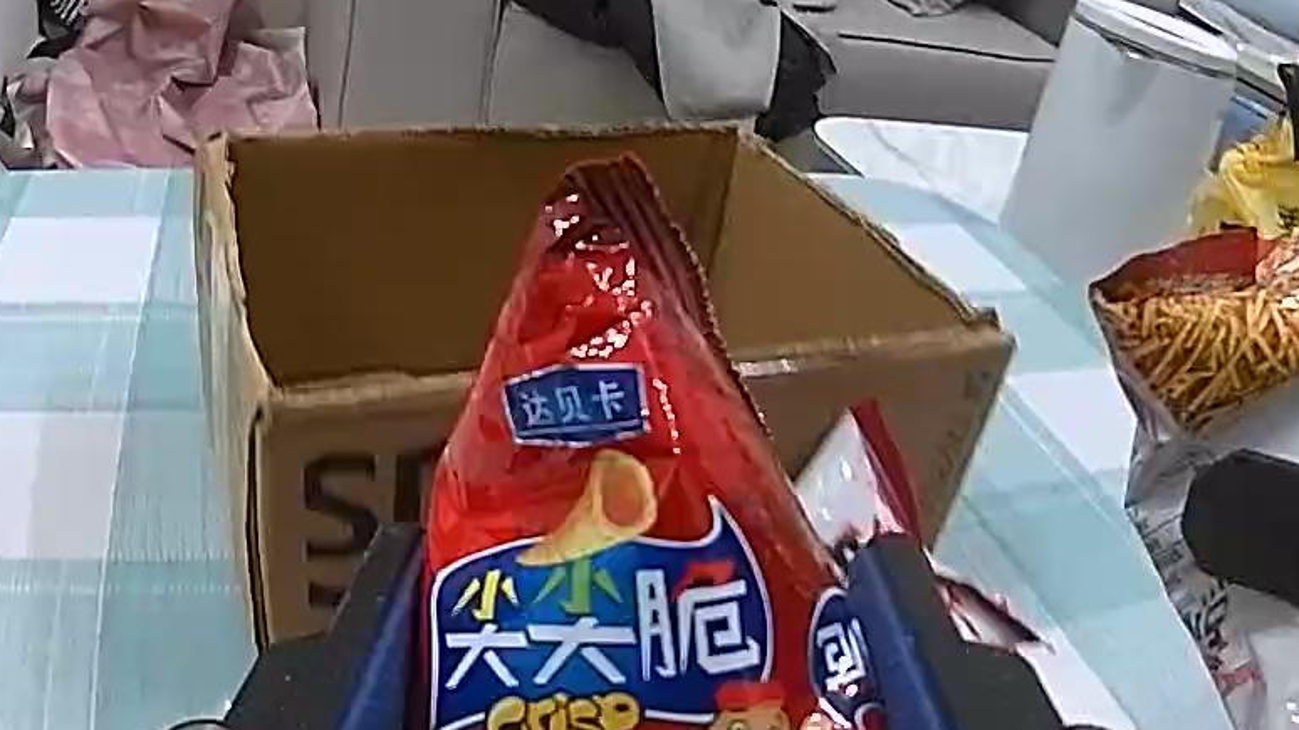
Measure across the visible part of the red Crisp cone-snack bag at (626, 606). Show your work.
True span ≈ 4.5 cm
Opposite edges: (427, 665), (821, 549)
Span in the image = √((821 - 427)² + (665 - 549)²) = 411 px
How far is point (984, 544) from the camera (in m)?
0.432
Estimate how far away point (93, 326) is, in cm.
47.4
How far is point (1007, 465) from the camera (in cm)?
49.3
